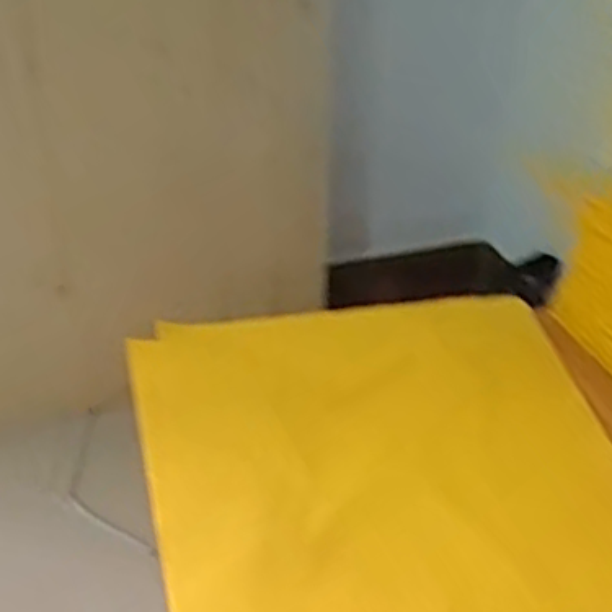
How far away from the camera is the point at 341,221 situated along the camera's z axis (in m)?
1.353

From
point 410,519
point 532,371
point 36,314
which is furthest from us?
point 36,314

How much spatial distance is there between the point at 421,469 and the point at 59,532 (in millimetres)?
681

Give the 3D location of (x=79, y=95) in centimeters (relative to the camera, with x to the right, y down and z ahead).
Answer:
(-25.5, -23.6, 103.2)

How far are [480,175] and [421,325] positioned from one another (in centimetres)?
70.6

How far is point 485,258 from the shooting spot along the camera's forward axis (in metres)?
1.371

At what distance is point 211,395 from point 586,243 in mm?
300

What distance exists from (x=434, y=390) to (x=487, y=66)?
2.520 ft

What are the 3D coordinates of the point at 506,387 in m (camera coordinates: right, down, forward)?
(0.142, 0.058, 0.652)

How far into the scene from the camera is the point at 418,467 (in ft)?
1.958

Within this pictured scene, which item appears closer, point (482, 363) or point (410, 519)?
point (410, 519)

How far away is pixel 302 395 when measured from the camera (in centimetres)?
63.7

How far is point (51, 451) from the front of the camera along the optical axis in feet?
3.808

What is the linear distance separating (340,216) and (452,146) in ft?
0.624

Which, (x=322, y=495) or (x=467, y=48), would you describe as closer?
(x=322, y=495)

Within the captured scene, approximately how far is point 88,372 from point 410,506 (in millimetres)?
784

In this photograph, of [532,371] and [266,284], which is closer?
[532,371]

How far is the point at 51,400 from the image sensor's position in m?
1.278

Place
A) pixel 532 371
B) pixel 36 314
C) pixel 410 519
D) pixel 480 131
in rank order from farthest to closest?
pixel 480 131 > pixel 36 314 > pixel 532 371 > pixel 410 519

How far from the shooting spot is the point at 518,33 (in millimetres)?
1274

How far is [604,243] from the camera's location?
26.28 inches

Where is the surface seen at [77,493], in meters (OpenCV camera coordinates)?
(-0.283, 0.233, 1.134)

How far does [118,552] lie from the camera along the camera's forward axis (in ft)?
3.718
